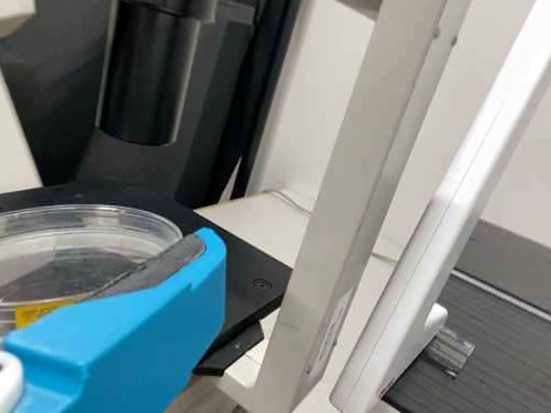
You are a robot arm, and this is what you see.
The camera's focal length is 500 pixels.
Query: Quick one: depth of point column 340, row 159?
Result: The distance from the camera to point column 340, row 159 is 218 mm.
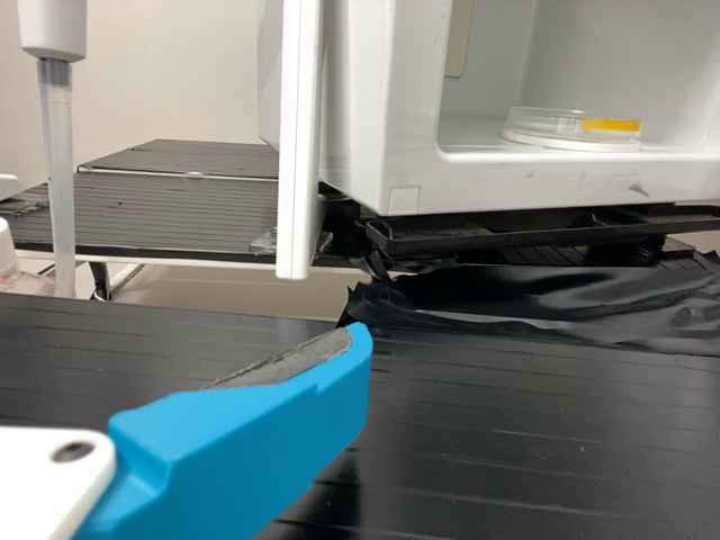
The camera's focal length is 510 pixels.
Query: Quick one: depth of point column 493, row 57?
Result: The distance from the camera to point column 493, row 57 is 540 mm.
